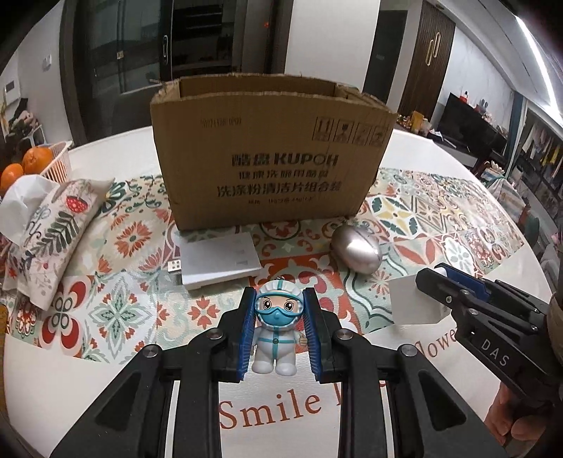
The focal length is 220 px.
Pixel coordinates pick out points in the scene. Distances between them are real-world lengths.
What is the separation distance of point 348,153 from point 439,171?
18.78 inches

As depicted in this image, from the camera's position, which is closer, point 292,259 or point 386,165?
point 292,259

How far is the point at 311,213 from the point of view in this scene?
0.838ft

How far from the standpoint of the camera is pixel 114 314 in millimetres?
157

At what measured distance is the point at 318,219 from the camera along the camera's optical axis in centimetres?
26.8

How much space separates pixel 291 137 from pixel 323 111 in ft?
0.117

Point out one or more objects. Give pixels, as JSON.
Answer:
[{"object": "brown door", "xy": [428, 60]}]

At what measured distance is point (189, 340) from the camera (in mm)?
157

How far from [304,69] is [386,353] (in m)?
1.492

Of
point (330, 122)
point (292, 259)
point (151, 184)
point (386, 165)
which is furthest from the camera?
point (386, 165)

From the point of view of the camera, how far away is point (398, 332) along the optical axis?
17.6cm

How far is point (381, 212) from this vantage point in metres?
0.294

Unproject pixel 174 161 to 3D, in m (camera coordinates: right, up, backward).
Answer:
(-0.090, 0.067, -0.161)

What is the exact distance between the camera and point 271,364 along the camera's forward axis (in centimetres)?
9.6

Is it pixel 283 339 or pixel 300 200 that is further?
pixel 300 200

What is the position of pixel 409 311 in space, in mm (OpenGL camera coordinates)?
(113, -62, -155)

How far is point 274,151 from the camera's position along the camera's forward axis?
17.8 cm

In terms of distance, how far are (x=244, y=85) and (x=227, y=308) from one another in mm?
272
